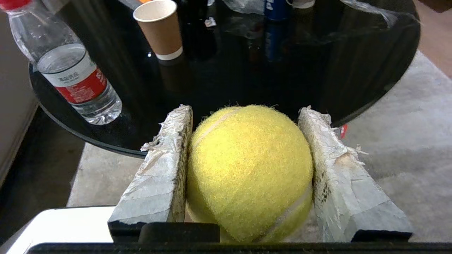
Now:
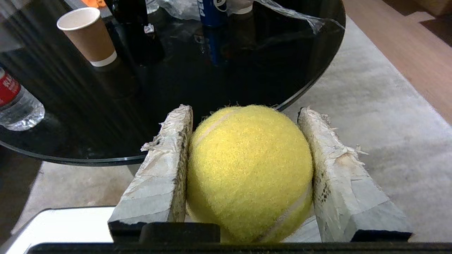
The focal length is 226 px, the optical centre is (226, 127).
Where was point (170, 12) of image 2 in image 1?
[230, 6]
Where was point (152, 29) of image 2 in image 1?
[213, 23]
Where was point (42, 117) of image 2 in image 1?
[119, 112]
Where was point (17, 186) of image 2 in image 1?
[58, 182]
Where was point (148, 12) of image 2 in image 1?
[208, 5]
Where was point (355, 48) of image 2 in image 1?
hidden
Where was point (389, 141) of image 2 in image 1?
[437, 141]
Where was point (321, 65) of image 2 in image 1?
[403, 59]
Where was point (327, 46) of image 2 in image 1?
[406, 41]
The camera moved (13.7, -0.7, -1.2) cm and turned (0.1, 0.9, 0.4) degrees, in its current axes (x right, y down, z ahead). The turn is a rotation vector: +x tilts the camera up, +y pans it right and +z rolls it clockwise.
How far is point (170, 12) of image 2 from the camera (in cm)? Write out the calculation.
Same point in image 1: (230, 6)
Lens distortion: small
Without the rotation = (230, 6) rotated by (-0.1, -0.9, -0.4) degrees = (226, 7)
Parallax in x = 226 - 170 = 56 px
Pixels from centre = 226 - 226 = 0 px
Depth = (focal length * move right - pixels from centre * move ahead) / parallax = (226 * 13.7 - 0 * (-1.2)) / 56 = (3096.2 - 0) / 56 = 3096.2 / 56 = 55.3 cm
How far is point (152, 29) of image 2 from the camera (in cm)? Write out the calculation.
Same point in image 1: (213, 23)
Lens distortion: small
Without the rotation = (213, 23) rotated by (-0.1, -0.9, -0.4) degrees = (209, 23)
Parallax in x = 209 - 152 = 57 px
Pixels from centre = 209 - 226 = -17 px
Depth = (focal length * move right - pixels from centre * move ahead) / parallax = (226 * 13.7 - (-17) * (-1.2)) / 57 = (3096.2 - 20.4) / 57 = 3075.8 / 57 = 54.0 cm
